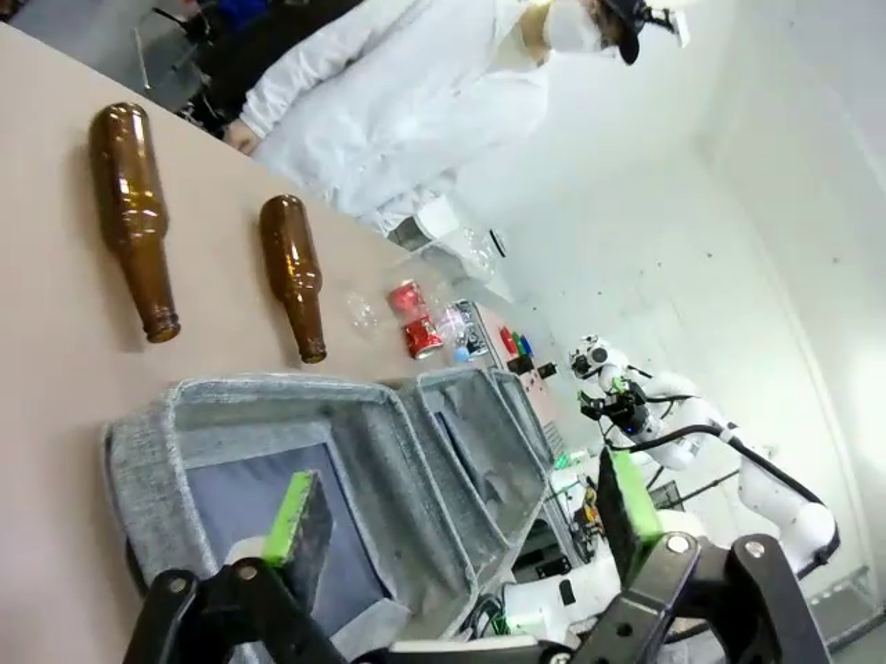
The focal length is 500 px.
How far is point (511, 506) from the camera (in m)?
0.71
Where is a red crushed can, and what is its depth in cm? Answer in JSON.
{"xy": [407, 300], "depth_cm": 79.0}
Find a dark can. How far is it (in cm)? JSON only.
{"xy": [422, 339], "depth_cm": 78.8}
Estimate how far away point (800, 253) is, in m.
2.31
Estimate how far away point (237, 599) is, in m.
0.09
